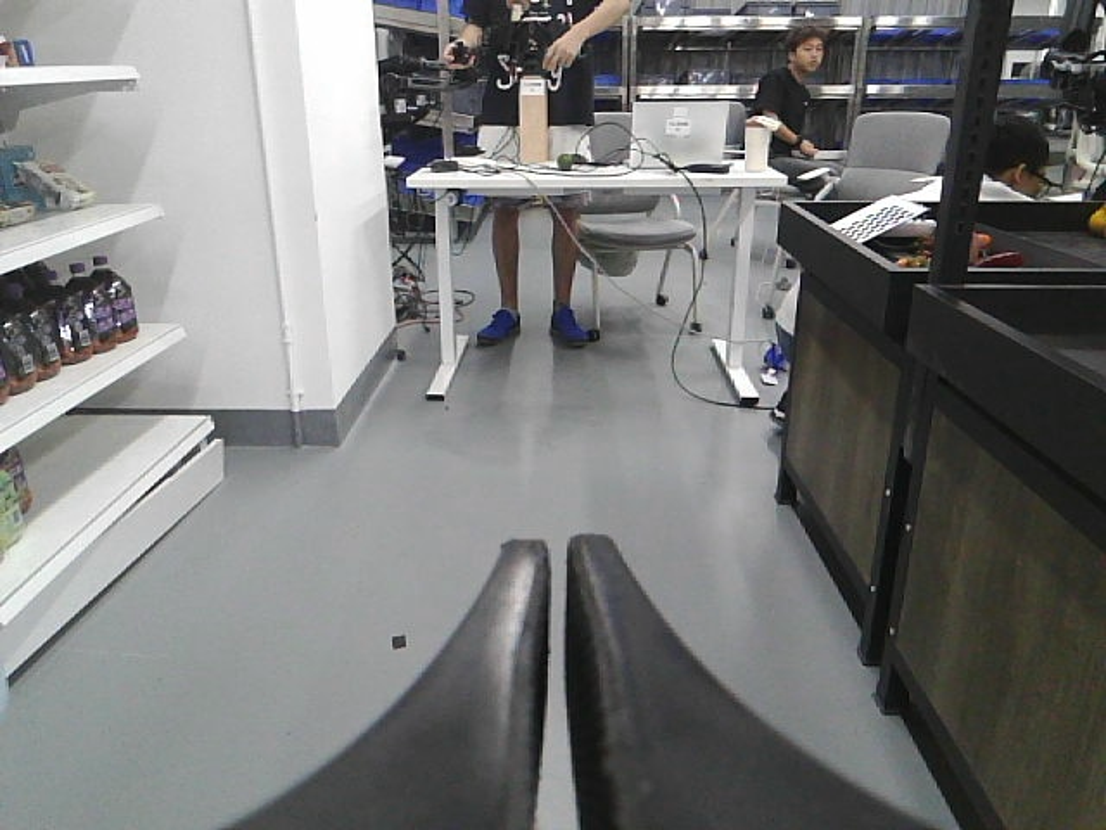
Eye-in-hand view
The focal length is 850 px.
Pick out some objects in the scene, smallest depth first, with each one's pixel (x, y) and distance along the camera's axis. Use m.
black storage bin: [994, 654], 1.108 m
white shelf: [52, 234], 1.752 m
white shelf: [85, 377], 1.839 m
white shelf: [85, 472], 1.981 m
dark soda bottle: [120, 293], 2.023 m
white cup: [757, 139], 2.789 m
white table: [476, 175], 2.843 m
silver laptop: [688, 132], 2.911 m
blue shoe: [564, 325], 3.498 m
blue shoe: [503, 325], 3.539 m

